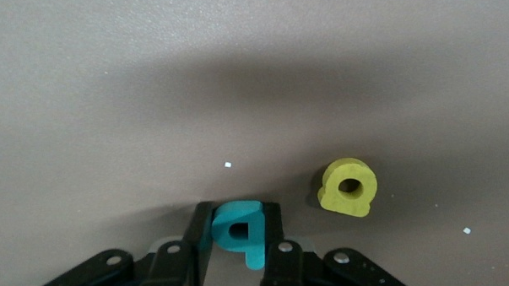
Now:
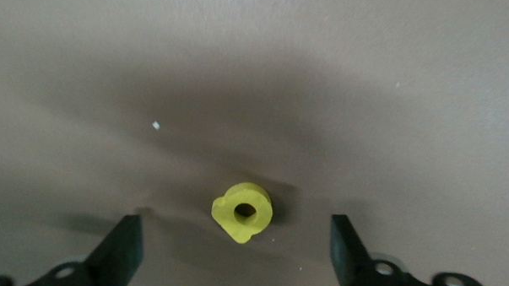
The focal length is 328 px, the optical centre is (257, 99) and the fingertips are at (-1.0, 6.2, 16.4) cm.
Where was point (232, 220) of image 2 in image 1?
[343, 201]
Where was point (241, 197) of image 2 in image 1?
[338, 176]
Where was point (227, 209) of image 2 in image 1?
[332, 194]
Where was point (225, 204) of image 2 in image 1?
[328, 191]
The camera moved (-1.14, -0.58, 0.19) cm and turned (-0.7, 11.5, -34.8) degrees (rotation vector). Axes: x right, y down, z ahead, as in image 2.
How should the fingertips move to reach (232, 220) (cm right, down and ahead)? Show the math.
In image 1: (343, 201)
Lens distortion: small
Corrected for the turn = (343, 201) rotated by (0.7, -11.5, 34.8) degrees = (209, 207)
Parallax in x = 209 - 232 = -23 px
Pixels from centre = 209 - 257 = -48 px
Depth = (focal length * move right - pixels from centre * move ahead) / parallax = (328 * (-1.14) - (-48) * 0.19) / (-23) = (-373.92 - (-9.12)) / (-23) = -364.8 / (-23) = 15.9 cm
Right of the camera = (x - centre x) * depth / focal length = (232 - 257) * 15.9 / 328 = -1.2 cm
Down from the camera = (y - centre y) * depth / focal length = (220 - 99) * 15.9 / 328 = 5.9 cm
From the fingertips = (right, down, depth) - fingertips = (-1.2, 5.9, 15.9) - (-1.0, 6.2, 16.4) = (-0.2, -0.3, -0.5) cm
Between the fingers? yes
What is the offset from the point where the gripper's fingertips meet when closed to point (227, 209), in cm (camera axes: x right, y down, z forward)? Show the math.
In image 1: (332, 194)
Lens distortion: small
Corrected for the turn = (332, 194) rotated by (0.7, -11.5, 34.8) degrees = (204, 195)
Parallax in x = 204 - 227 = -23 px
Pixels from centre = 204 - 257 = -53 px
Depth = (focal length * move right - pixels from centre * move ahead) / parallax = (328 * (-1.14) - (-53) * 0.19) / (-23) = (-373.92 - (-10.07)) / (-23) = -363.85 / (-23) = 15.8 cm
Right of the camera = (x - centre x) * depth / focal length = (227 - 257) * 15.8 / 328 = -1.4 cm
Down from the camera = (y - centre y) * depth / focal length = (209 - 99) * 15.8 / 328 = 5.3 cm
From the fingertips = (right, down, depth) - fingertips = (-1.4, 5.3, 15.8) - (-1.0, 6.2, 16.4) = (-0.4, -0.9, -0.6) cm
Between the fingers? yes
